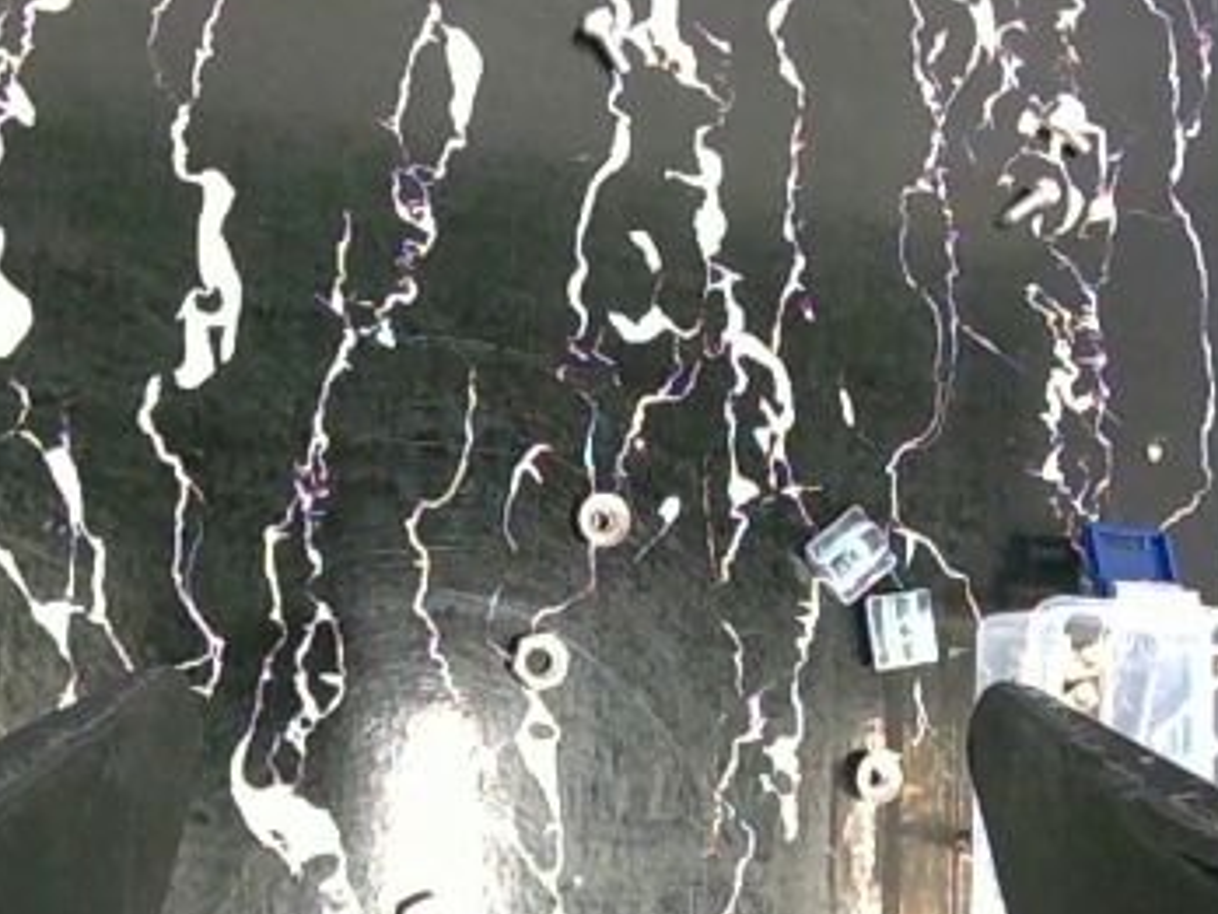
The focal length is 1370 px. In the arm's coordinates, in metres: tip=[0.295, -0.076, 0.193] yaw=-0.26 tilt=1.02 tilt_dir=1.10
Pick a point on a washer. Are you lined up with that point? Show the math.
Washer: at (537, 660)
Spot straight below the gripper: (338, 702)
Offset right in the picture ≈ 0.049 m
Offset up in the picture ≈ 0.011 m
Picture right, in the arm's axes = (cos(yaw), sin(yaw)) = (cos(-0.26), sin(-0.26)) = (0.966, -0.257)
Picture up, in the arm's axes = (-sin(yaw), cos(yaw)) = (0.257, 0.966)
Move = offset right * picture right + offset up * picture up = 0.049 * (0.966, -0.257) + 0.011 * (0.257, 0.966) = (0.050, -0.002) m
Goal = tip + move = (0.295, -0.076) + (0.050, -0.002) = (0.345, -0.078) m
Distance to move = sqrt(0.050^2 + (-0.002)^2) = 0.050 m
Lined up (within 0.02 m)? 0.050 >= 0.02, so no
